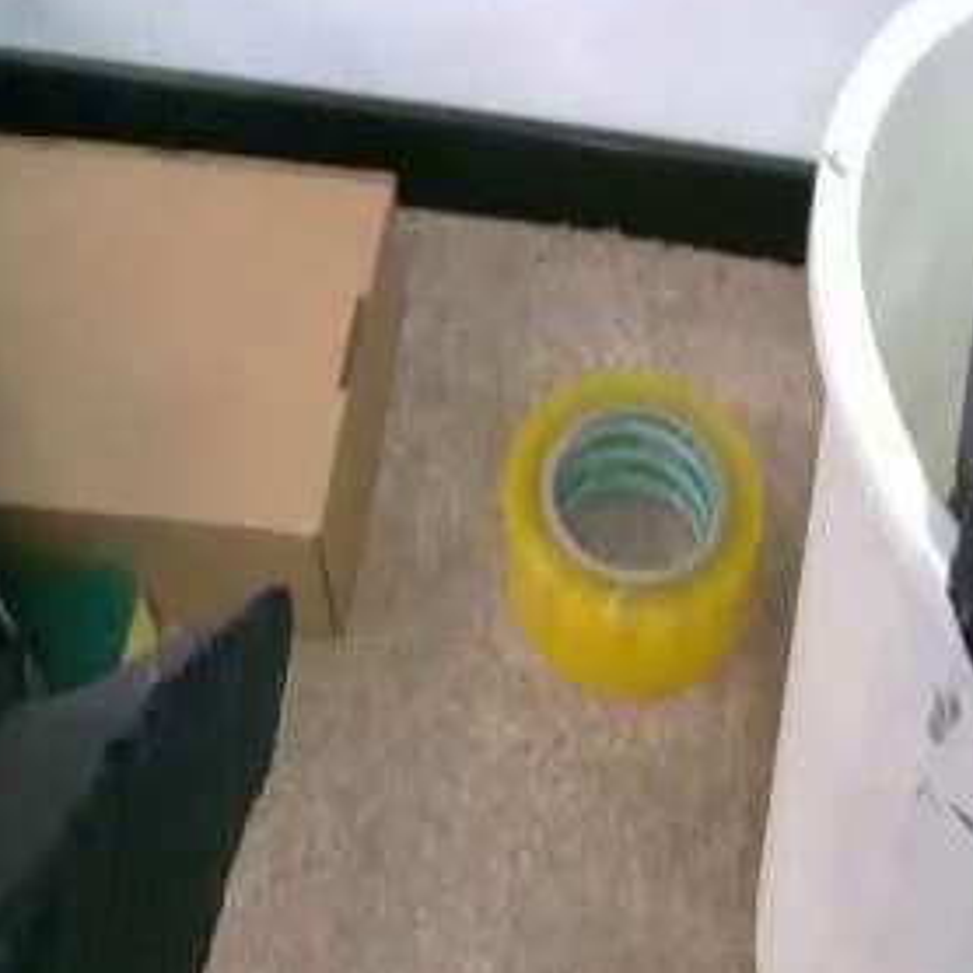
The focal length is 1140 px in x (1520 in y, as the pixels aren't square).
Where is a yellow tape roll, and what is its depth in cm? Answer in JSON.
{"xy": [631, 432], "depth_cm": 56.2}
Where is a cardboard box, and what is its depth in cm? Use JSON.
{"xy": [152, 337], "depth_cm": 53.2}
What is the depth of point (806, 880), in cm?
36.3
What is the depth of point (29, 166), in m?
0.58
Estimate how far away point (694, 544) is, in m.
0.57
